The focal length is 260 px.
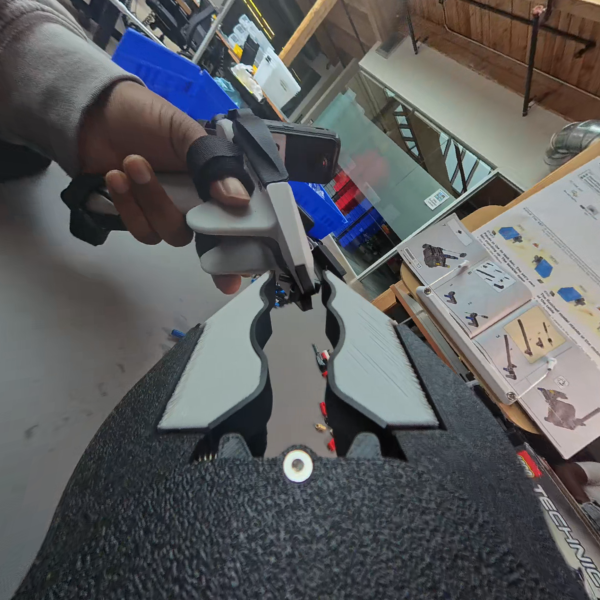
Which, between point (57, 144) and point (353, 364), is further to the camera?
point (57, 144)

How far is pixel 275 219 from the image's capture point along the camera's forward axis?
0.463ft

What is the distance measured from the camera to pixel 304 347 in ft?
1.179

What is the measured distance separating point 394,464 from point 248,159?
0.541 ft

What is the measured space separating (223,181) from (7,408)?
0.153 m

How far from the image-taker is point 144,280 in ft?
0.746

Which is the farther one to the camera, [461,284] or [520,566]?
[461,284]

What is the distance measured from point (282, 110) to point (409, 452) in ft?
16.933

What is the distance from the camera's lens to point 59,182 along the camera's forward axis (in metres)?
0.221

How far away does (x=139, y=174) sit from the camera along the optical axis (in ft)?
0.490

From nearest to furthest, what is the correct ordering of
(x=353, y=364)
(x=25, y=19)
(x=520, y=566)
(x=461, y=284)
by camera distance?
(x=520, y=566), (x=353, y=364), (x=25, y=19), (x=461, y=284)

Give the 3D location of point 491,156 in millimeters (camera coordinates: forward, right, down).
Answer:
(3517, 2610, -1962)

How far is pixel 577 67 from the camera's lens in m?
2.935

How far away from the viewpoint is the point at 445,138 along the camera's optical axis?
4083mm

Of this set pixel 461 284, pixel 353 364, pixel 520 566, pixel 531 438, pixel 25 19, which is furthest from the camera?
pixel 531 438

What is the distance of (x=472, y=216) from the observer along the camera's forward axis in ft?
1.537

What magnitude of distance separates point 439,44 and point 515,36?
1356 millimetres

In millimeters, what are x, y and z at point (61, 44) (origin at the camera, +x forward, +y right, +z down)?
(141, -130, -140)

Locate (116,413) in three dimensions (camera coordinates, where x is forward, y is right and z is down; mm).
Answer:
(65, -46, 28)

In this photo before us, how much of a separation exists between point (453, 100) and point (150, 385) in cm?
555.0

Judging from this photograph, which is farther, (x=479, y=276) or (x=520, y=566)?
(x=479, y=276)

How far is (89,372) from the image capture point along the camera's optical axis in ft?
0.511

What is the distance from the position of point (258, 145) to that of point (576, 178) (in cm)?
63.7
